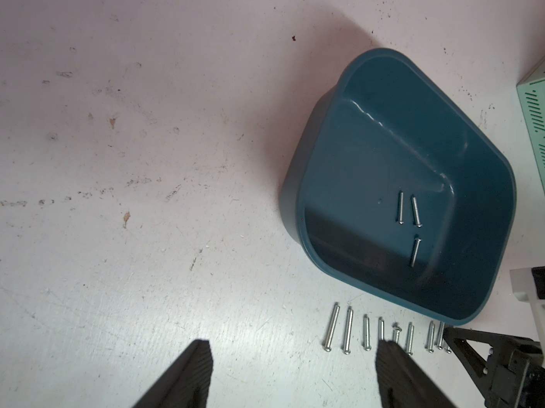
Looking through the camera, the screw at (336, 308) is about 10.5 inches away.
The left/right displacement of the screw at (336, 308) relative to the tool tip is 1.8 inches right.
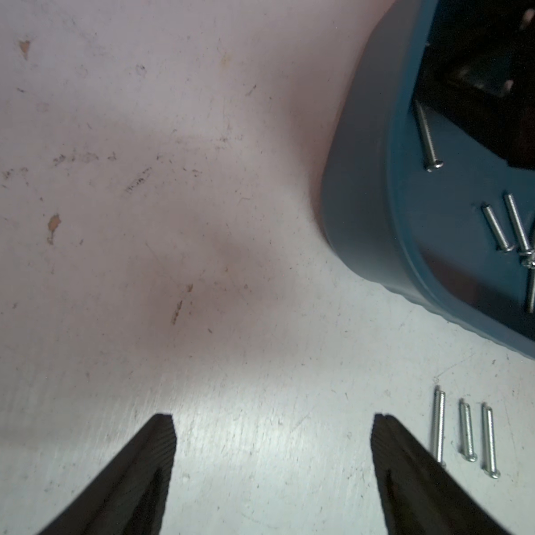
Looking through the camera, the screw at (434, 162) is about 7.1 inches away.
The left/right displacement of the screw at (434, 162) relative to the tool tip is 3.9 inches right.
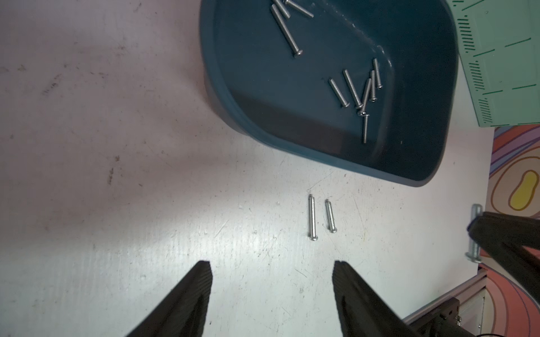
Looking through the camera, the screw at (346, 103) is about 7.9 inches away.
The left/right displacement of the screw at (346, 103) relative to the tool tip is 3.2 inches right.
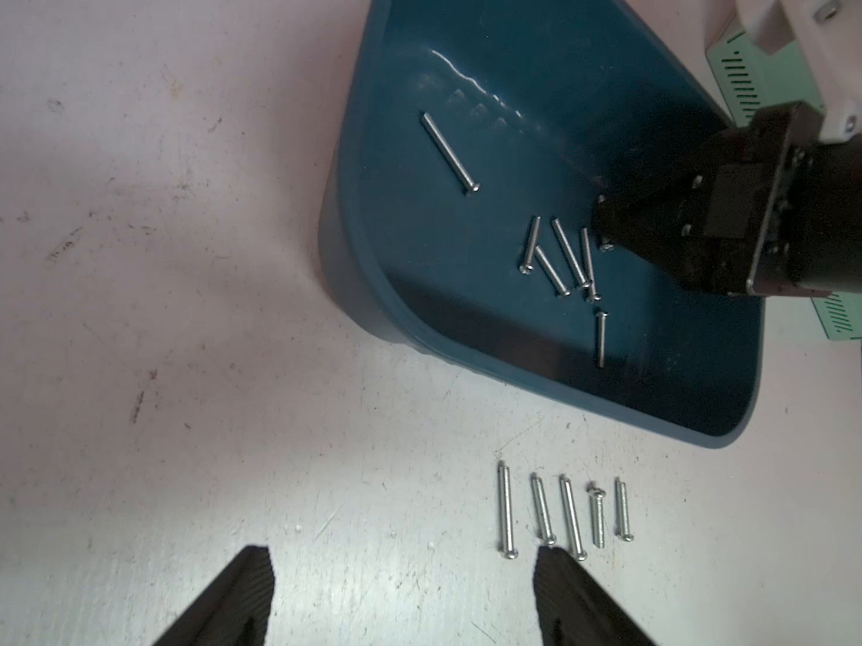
Looking through the camera, the screw at (471, 184) is about 7.9 inches away.
The left/right displacement of the screw at (471, 184) relative to the tool tip is 1.5 inches right.
